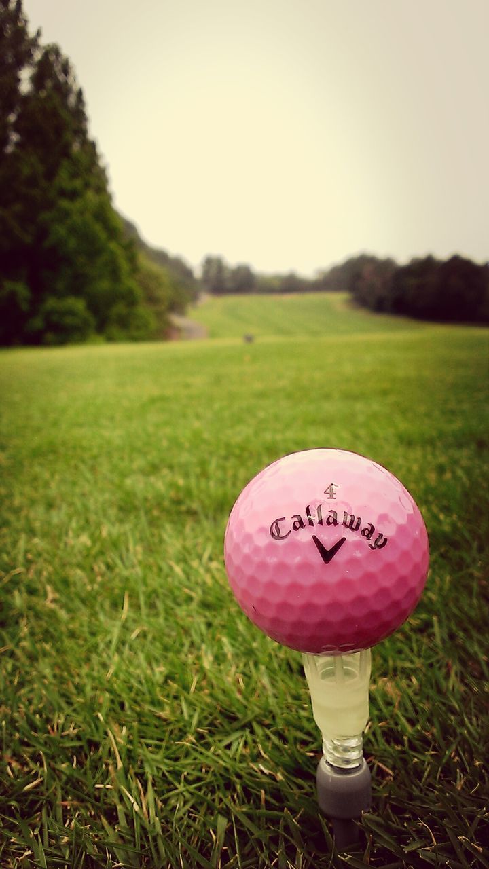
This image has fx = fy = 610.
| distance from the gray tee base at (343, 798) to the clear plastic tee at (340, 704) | 2.0cm |
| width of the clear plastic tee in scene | 1.2cm |
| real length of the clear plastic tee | 2.4cm |
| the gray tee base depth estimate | 13.0cm |
